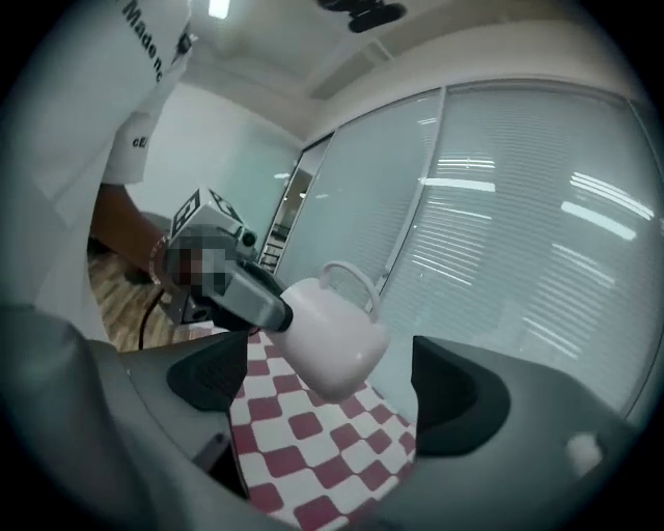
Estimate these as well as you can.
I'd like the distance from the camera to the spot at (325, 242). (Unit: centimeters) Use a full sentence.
The spot at (325, 242) has a depth from the camera of 104.1 cm.
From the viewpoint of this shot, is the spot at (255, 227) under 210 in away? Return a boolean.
True
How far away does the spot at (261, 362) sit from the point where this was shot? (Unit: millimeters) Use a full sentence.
The distance between the lens and the spot at (261, 362) is 446 mm.
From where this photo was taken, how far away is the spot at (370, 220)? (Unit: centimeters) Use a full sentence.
The camera sees the spot at (370, 220) at a depth of 78.4 cm.
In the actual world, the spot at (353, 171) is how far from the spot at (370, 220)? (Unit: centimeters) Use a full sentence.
The direct distance between the spot at (353, 171) and the spot at (370, 220) works out to 46.4 cm.
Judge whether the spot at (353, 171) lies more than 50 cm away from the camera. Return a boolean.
True
